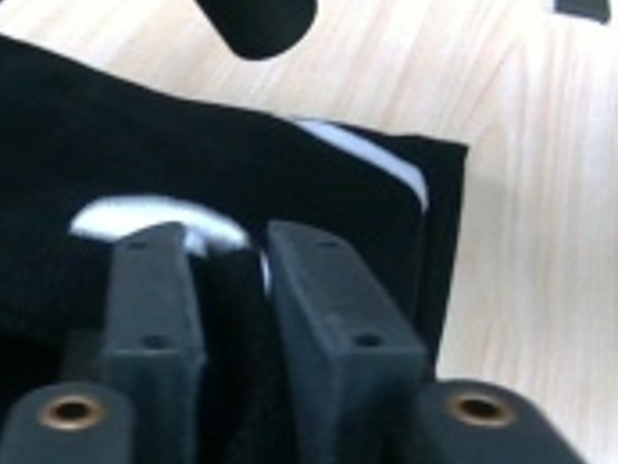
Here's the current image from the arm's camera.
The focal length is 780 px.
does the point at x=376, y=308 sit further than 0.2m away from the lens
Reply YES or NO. NO
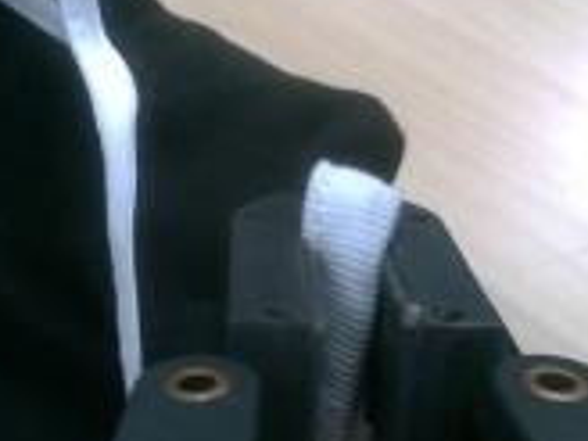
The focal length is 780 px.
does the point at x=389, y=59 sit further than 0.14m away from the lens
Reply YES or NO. YES
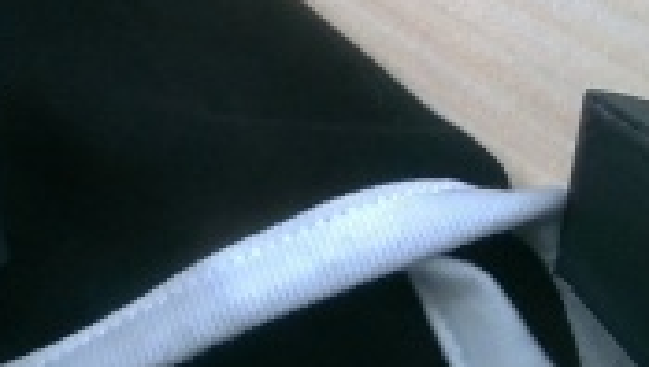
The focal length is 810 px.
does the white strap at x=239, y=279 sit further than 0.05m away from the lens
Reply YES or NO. YES
